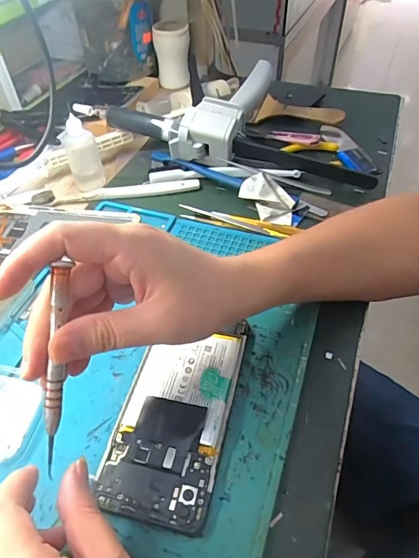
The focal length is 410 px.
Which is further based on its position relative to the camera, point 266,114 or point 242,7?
point 242,7

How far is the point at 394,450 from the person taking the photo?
0.538 m

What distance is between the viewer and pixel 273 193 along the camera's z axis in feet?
1.355

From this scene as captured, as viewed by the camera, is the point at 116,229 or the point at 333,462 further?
the point at 333,462

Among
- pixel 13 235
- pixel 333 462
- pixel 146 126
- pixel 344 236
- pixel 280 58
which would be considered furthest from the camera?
pixel 280 58

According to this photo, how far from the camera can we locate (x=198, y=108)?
1.464ft

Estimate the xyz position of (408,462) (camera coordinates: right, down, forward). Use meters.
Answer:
(0.251, 0.231, 0.518)

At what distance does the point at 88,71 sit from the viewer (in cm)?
62.1

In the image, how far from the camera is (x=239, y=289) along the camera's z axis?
0.248 metres

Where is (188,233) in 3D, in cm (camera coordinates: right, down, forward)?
(-2.1, -4.6, 40.9)

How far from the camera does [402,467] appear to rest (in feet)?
1.716

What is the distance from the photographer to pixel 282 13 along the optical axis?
1030 mm

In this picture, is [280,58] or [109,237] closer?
[109,237]

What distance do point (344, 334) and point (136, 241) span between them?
19.2 centimetres

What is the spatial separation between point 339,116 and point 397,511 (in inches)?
19.45

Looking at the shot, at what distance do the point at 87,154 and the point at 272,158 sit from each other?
20.2 cm

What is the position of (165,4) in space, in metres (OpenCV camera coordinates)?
(-0.068, -0.422, 0.630)

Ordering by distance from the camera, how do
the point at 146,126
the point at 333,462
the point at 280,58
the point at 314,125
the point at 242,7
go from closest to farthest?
the point at 333,462
the point at 146,126
the point at 314,125
the point at 242,7
the point at 280,58

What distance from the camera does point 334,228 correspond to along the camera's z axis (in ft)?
1.013

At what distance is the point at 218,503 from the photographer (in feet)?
0.811

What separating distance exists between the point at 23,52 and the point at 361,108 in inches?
21.67

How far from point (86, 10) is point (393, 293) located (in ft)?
1.752

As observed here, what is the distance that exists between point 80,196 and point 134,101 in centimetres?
18.3
